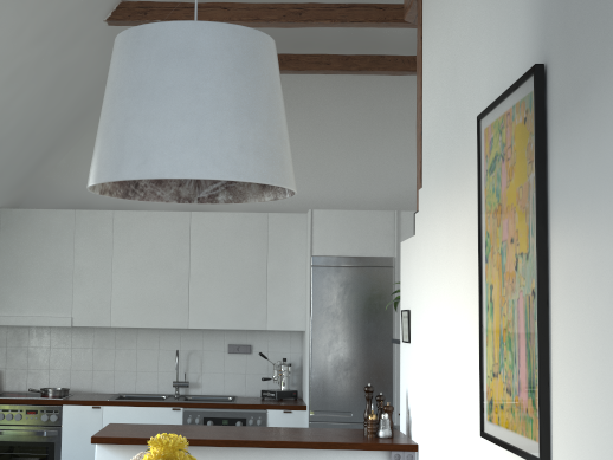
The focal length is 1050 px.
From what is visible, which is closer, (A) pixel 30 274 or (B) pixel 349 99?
(A) pixel 30 274

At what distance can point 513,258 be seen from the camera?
3.44 meters

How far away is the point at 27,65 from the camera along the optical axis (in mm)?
6279

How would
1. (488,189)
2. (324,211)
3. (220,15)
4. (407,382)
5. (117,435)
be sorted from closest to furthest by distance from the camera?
(488,189), (117,435), (407,382), (220,15), (324,211)

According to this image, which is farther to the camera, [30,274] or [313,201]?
[313,201]

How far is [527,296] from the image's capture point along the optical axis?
3.27 meters

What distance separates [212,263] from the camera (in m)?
8.07

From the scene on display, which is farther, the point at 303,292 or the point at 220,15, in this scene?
the point at 303,292

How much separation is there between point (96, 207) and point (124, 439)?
3.50 metres

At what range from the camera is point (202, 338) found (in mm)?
8468

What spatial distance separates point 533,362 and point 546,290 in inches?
9.0

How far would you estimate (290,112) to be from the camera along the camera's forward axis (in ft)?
28.4

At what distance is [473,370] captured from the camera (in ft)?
13.6

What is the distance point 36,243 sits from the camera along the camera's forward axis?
8002 mm

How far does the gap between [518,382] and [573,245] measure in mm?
628

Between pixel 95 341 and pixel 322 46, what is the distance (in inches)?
120

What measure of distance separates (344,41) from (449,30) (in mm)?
4037

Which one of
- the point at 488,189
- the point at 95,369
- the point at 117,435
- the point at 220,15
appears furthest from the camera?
the point at 95,369

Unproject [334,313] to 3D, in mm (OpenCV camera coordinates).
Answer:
(200, 617, 7762)

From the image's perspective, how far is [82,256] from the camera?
8.01 meters

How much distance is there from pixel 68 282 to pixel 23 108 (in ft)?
5.62

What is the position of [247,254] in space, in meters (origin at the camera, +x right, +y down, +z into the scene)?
(-0.45, 0.19, 8.09)

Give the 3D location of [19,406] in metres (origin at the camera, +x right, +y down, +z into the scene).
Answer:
(-2.12, 1.31, 7.61)
